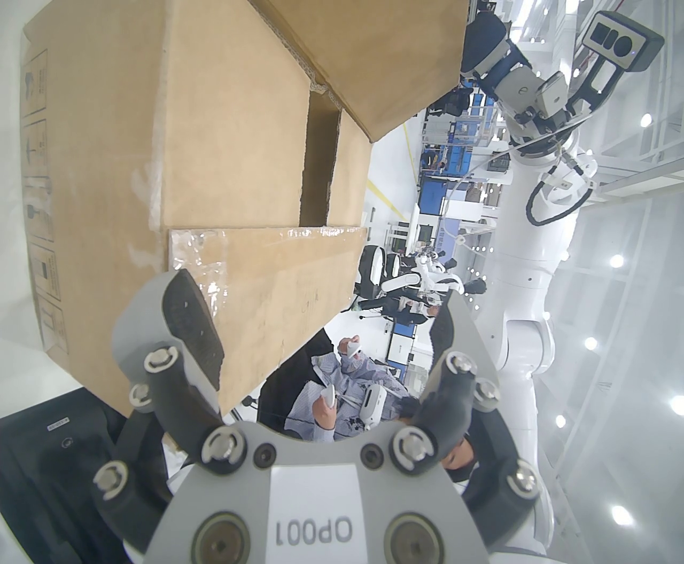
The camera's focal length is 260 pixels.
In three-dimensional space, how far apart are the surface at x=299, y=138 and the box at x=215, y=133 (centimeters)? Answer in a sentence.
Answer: That's roughly 8.4cm.
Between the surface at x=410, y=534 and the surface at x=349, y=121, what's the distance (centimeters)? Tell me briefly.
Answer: Just about 31.2cm.
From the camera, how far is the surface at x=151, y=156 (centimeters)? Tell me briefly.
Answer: Estimated at 10.3cm.
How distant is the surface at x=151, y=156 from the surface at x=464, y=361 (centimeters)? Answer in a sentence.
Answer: It comes to 14.2cm.
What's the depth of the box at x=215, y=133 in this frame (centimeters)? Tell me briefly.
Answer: 12.2cm from the camera.
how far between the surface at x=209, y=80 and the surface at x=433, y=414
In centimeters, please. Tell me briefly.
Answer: About 15.9cm, straight-line.
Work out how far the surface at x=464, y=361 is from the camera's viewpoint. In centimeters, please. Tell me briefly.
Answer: Somewhere near 8.1cm.
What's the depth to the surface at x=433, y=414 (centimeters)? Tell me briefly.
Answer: Depth: 6.8cm.
